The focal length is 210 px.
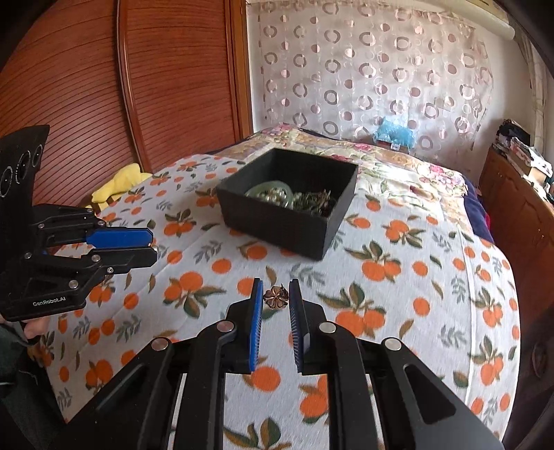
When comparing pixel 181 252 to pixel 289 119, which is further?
pixel 289 119

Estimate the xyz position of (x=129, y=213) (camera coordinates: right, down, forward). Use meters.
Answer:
(-0.251, -0.034, 0.302)

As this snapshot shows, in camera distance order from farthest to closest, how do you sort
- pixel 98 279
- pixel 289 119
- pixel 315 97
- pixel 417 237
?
pixel 289 119
pixel 315 97
pixel 417 237
pixel 98 279

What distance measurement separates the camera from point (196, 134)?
3.378ft

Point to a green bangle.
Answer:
(268,190)

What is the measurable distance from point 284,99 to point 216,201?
6.825 feet

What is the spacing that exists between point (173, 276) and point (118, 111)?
881mm

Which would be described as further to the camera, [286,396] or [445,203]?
[445,203]

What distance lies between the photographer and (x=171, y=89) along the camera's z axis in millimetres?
758

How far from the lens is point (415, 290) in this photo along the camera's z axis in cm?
17.6

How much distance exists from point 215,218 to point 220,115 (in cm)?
113.0

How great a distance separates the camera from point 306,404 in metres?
0.12

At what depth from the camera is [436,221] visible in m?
0.24

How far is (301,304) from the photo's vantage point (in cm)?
9.5

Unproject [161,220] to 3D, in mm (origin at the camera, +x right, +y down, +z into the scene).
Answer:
(-166, -19, 280)

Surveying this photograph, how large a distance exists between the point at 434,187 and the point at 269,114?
1.83 meters

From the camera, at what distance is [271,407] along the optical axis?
4.54 inches

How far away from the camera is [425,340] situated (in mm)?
137
